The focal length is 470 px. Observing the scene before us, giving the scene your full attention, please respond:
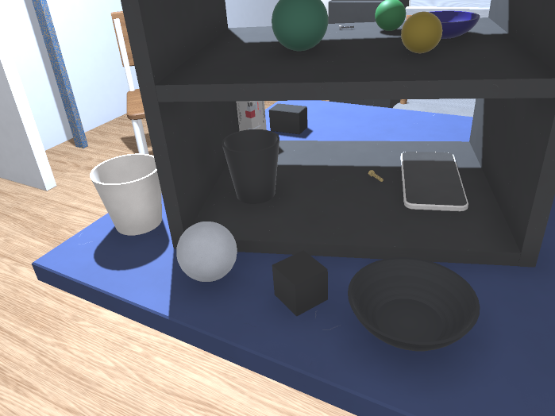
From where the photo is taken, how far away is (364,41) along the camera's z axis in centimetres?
58.2

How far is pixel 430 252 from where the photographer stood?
1.732ft

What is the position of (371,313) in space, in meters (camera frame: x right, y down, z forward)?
(0.092, 0.103, 0.461)

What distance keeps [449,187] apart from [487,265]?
0.134 metres

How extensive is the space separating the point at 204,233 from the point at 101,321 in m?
1.325

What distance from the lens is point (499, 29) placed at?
0.589 metres

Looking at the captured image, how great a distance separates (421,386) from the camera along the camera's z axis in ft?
1.302

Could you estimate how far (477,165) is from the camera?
68.8 centimetres

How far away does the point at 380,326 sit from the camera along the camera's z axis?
1.478 feet

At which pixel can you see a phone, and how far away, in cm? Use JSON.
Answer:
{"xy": [432, 182], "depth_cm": 63.7}

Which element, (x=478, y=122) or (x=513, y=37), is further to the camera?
(x=478, y=122)

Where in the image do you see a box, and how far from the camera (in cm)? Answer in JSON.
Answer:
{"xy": [288, 118], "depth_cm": 86.8}

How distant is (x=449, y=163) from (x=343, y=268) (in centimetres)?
26.6

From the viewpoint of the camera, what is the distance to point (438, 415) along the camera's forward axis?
373mm

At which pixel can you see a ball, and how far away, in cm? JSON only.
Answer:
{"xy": [422, 32], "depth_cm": 48.7}

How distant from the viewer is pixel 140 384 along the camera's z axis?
141.0 centimetres

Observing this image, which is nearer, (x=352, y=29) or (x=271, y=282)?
(x=271, y=282)

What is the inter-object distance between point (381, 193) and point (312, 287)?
0.727 feet

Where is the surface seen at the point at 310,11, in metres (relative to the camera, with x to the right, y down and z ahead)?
(0.036, -0.218, 0.516)

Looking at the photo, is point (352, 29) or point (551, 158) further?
point (352, 29)
